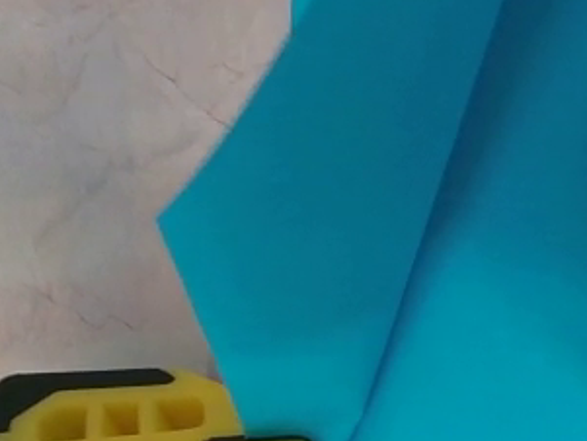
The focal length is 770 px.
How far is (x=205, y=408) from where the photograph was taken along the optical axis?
6.33 inches

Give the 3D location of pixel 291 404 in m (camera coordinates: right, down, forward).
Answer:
(0.000, 0.036, 0.147)

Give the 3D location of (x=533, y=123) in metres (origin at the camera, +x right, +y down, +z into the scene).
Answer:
(0.036, -0.014, 0.115)

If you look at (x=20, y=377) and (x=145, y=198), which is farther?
(x=145, y=198)

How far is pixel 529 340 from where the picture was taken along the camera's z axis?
0.401 feet

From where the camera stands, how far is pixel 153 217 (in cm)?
20.1

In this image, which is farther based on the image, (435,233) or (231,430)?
(231,430)

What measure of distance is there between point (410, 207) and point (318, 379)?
39 millimetres

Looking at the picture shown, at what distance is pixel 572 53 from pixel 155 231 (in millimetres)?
122

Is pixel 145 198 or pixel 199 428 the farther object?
pixel 145 198

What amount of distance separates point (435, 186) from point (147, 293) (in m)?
0.11

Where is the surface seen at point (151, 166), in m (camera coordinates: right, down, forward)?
(-0.036, -0.014, 0.197)

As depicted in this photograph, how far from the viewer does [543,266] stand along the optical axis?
118 millimetres

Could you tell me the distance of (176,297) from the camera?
0.20 metres

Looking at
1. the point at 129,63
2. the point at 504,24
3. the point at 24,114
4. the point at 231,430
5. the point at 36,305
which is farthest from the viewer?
the point at 36,305

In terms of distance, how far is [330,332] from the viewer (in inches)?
5.38

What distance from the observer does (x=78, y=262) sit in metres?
0.24

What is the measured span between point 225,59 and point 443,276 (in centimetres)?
7.0

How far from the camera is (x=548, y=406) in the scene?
0.399 feet

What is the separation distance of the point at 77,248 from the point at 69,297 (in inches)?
0.81

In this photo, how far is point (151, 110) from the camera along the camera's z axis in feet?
0.63

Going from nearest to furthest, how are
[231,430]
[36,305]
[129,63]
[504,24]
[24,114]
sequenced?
[504,24] → [231,430] → [129,63] → [24,114] → [36,305]

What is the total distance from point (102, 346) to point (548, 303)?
15.6cm
